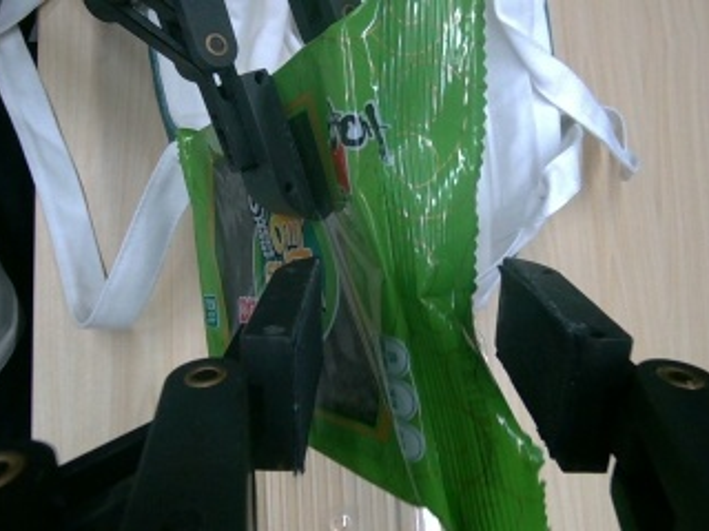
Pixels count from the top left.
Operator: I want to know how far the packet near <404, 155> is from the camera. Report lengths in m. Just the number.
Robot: 0.094
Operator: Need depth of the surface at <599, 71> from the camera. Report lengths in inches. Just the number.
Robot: 16.4
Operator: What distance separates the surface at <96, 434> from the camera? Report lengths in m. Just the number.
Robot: 0.300
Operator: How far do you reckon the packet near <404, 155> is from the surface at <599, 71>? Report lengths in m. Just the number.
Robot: 0.413
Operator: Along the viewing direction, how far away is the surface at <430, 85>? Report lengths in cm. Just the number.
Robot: 9.3
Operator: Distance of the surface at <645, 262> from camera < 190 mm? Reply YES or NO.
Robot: NO.
